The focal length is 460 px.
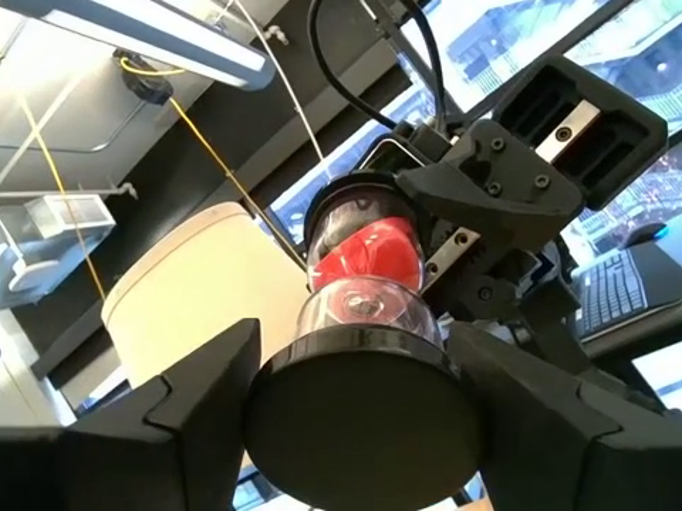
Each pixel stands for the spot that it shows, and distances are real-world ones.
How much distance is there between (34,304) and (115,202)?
51.50 inches

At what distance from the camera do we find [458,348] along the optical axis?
10.0cm

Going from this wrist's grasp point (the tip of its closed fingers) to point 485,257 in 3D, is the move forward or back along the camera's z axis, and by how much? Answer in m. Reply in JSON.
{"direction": "forward", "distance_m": 0.112}

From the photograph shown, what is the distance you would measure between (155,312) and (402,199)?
0.303 metres

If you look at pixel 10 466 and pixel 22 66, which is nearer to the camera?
pixel 10 466

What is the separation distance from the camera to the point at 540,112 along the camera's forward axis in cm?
21.6

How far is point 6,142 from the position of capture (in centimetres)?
218.5

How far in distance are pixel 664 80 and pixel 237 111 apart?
261.5 cm

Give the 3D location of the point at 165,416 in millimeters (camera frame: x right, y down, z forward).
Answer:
(-24, 22, 60)

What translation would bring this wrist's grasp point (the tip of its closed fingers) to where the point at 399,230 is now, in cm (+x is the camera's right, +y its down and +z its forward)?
(1.6, -2.8, 3.6)

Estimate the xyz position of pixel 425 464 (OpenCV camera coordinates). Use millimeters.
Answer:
(15, 38, 84)

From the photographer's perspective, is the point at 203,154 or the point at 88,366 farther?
the point at 88,366

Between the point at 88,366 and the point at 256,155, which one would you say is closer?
the point at 256,155

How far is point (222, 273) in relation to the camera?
0.395 m

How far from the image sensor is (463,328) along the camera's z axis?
0.103 metres

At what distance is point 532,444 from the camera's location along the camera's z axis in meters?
0.074

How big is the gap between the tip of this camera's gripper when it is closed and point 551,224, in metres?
0.114

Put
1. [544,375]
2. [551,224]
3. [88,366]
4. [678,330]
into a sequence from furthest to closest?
[88,366]
[678,330]
[551,224]
[544,375]

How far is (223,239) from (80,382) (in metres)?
4.709

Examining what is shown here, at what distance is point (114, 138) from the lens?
8.630ft

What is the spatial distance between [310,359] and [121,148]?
3071 mm

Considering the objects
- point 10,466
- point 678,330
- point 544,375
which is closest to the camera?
point 10,466

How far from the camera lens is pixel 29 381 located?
153.55 inches

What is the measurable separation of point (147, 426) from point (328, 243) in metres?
0.094

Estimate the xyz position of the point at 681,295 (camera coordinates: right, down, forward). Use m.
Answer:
(0.605, 0.073, 0.856)

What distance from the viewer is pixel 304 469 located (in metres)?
0.085

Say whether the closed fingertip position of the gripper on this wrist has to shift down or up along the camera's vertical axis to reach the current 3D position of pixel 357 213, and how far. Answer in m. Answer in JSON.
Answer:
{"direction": "up", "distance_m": 0.034}
